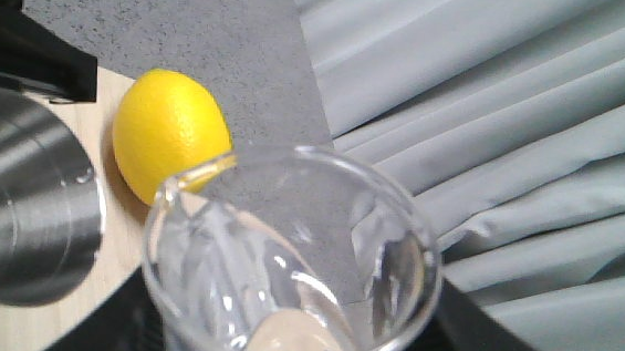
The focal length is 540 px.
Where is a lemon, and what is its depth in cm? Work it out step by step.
Pixel: (168, 128)
Endpoints: (116, 160), (211, 95)
Size in the image = sqrt((211 - 116)^2 + (160 - 95)^2) = 115 px
True size: about 6.5 cm
Distance = focal length * true size / size in the image = 540 * 6.5 / 115 = 30.5 cm
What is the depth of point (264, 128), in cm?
54.3
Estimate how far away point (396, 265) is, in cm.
10.4
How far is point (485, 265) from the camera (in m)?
0.547
